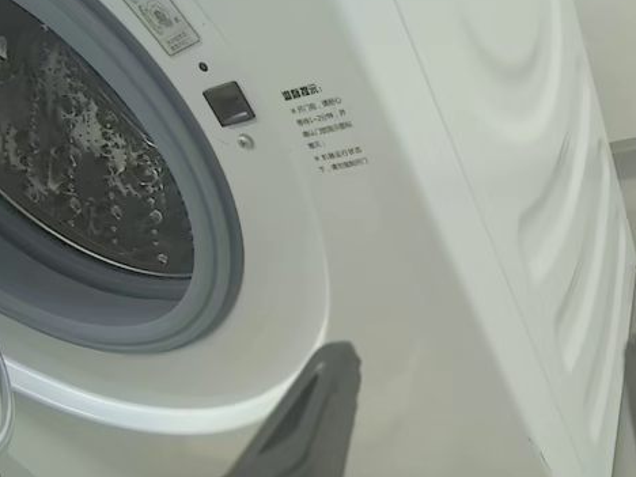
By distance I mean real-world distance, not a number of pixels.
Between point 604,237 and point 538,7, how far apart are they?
0.235 metres

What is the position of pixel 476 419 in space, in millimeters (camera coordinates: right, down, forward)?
(103, 120, 436)

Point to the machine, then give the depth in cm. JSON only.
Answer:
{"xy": [468, 125], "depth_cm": 39.3}

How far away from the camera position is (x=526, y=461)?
0.444 m

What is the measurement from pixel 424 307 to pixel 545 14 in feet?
1.016

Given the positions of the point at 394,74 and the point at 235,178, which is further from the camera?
the point at 235,178

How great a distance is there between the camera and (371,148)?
33.9 centimetres

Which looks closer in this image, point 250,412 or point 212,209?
point 212,209

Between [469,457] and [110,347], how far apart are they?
11.82 inches

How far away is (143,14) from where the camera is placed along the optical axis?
14.57 inches

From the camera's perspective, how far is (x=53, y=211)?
0.644 metres

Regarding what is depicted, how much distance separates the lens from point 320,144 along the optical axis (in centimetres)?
35.1

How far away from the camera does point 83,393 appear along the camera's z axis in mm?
650

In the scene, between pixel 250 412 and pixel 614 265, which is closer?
pixel 250 412

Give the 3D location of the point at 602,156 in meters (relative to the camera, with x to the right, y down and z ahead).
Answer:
(0.293, -0.089, 0.665)

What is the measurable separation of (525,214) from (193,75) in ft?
0.747

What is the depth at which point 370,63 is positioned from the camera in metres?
0.318

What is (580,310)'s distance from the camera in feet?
1.799
